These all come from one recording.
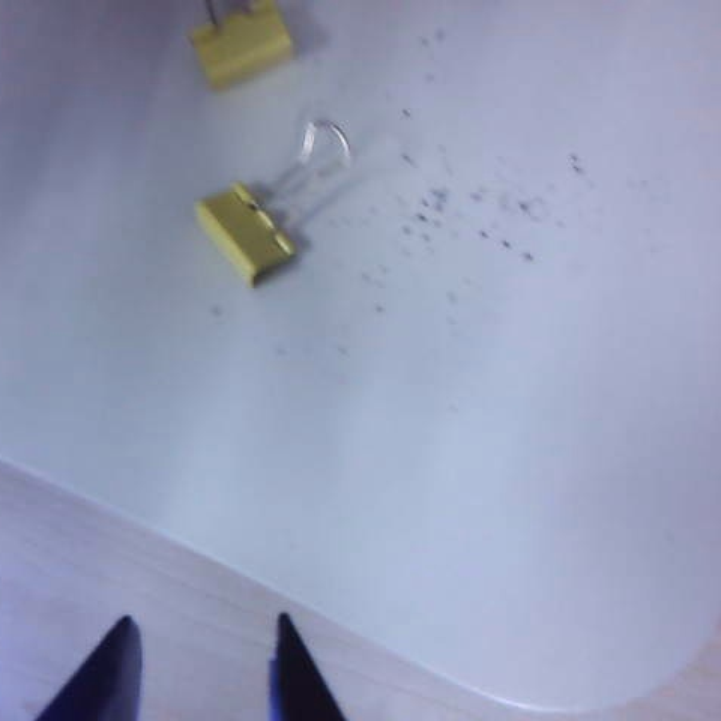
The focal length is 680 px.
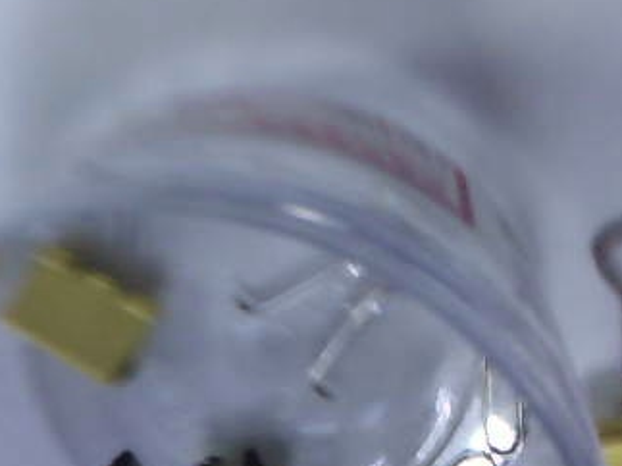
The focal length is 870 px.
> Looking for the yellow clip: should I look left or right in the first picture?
left
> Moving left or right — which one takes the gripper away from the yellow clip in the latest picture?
right
